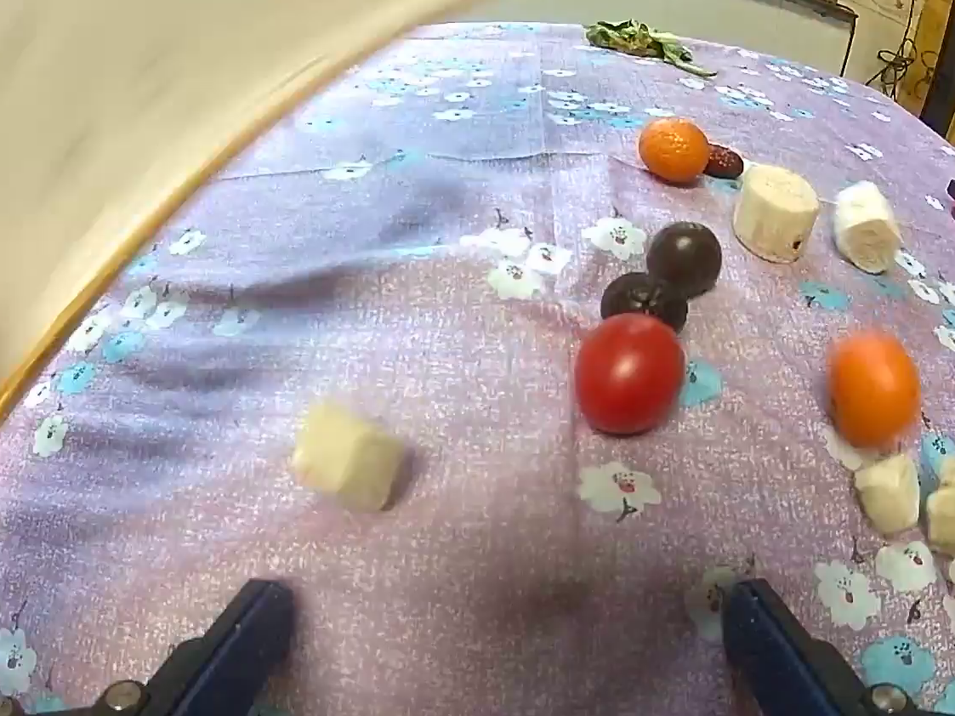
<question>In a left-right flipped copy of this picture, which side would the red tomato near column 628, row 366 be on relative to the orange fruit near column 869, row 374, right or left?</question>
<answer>Right</answer>
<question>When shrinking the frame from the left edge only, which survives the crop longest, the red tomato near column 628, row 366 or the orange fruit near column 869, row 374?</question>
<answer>The orange fruit</answer>
